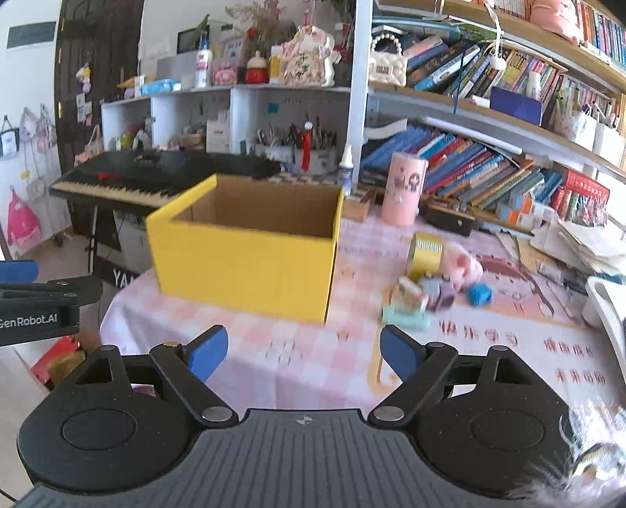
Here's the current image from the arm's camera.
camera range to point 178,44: 0.981 m
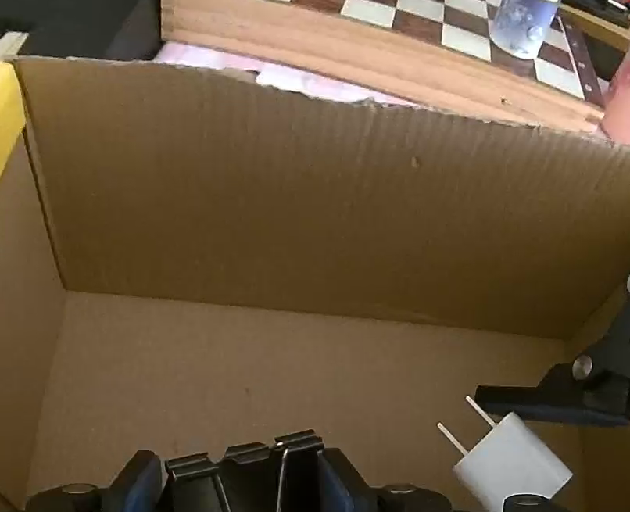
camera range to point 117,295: 0.228 m
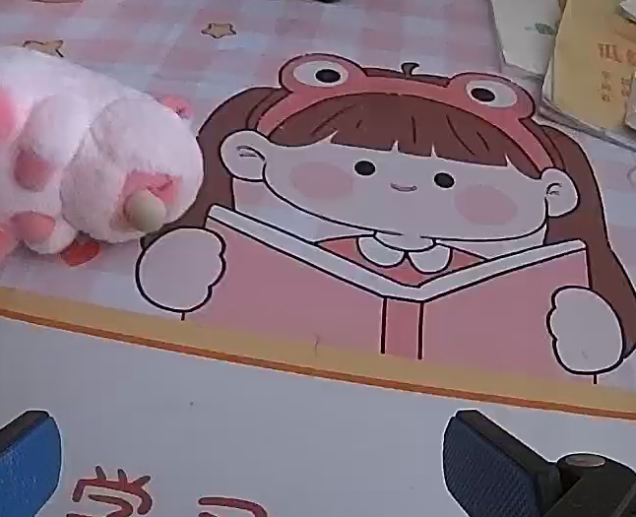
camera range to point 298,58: 0.405 m
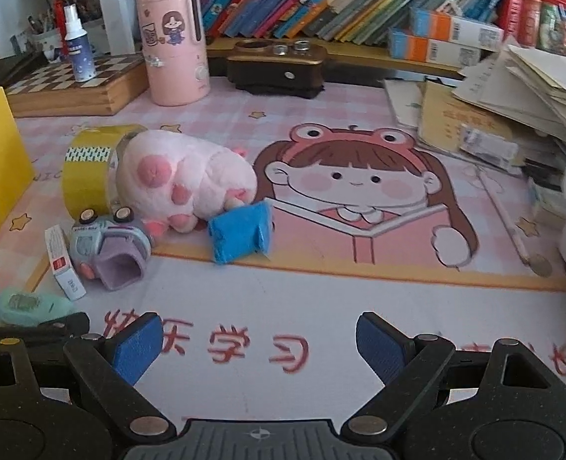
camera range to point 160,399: 0.189 m
